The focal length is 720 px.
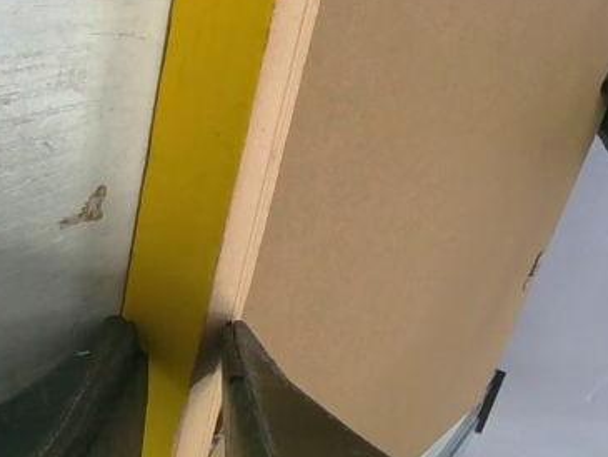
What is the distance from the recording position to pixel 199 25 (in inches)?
4.80

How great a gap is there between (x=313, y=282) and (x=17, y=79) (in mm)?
109

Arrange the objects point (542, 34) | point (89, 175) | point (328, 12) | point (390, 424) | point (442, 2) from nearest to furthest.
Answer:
1. point (89, 175)
2. point (328, 12)
3. point (442, 2)
4. point (542, 34)
5. point (390, 424)

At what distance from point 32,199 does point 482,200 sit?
0.22 m

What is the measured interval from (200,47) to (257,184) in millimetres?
28

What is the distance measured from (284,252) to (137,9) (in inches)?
2.85

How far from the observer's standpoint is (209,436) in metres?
0.16

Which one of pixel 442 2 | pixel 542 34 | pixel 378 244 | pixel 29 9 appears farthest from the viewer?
pixel 542 34

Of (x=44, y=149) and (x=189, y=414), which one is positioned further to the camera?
(x=189, y=414)

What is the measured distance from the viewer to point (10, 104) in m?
0.10

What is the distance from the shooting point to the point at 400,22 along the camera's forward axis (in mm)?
175

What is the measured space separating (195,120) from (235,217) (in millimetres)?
19

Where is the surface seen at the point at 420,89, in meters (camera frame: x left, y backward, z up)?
(-0.030, -0.201, 0.037)

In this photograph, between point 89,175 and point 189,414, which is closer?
point 89,175

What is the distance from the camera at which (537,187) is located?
0.38 m

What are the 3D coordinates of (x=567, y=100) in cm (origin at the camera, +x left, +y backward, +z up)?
(-11.9, -35.3, 5.8)

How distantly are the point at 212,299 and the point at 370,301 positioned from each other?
0.354ft

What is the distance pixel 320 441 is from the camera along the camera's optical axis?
0.274ft

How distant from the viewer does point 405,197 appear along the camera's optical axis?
0.741 ft

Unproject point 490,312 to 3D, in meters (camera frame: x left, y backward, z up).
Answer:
(-0.101, -0.415, -0.047)

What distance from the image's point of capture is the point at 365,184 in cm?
19.5

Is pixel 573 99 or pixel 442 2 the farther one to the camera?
pixel 573 99

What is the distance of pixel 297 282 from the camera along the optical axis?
18.4cm
